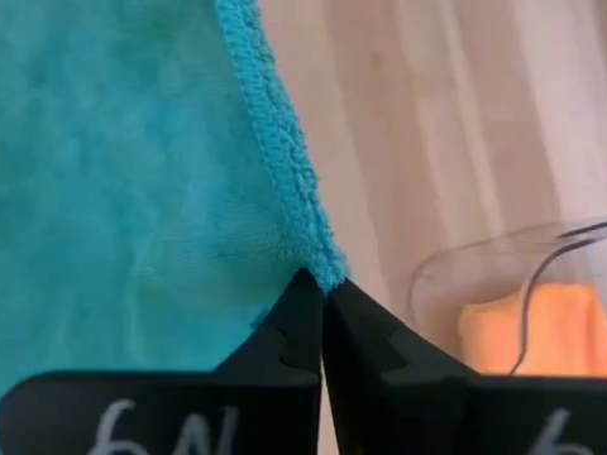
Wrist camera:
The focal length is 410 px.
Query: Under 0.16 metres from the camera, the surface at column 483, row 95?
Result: no
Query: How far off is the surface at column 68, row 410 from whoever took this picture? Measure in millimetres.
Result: 34 millimetres
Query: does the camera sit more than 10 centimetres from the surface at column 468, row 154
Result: yes
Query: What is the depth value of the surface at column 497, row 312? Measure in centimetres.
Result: 24.5 centimetres
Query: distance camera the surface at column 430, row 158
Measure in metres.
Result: 0.277 metres
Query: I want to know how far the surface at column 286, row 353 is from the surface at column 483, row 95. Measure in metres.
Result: 0.279 metres
